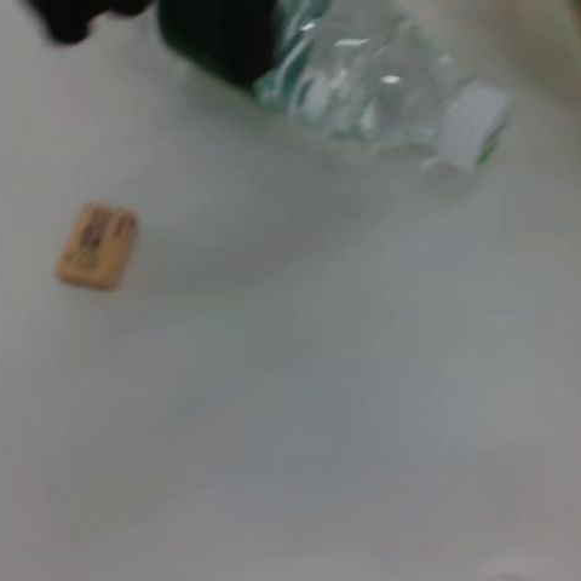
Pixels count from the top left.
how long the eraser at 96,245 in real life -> approx. 35 mm
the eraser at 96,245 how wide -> approx. 24 mm
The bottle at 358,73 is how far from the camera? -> approx. 294 mm
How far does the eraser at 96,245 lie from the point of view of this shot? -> approx. 292 mm
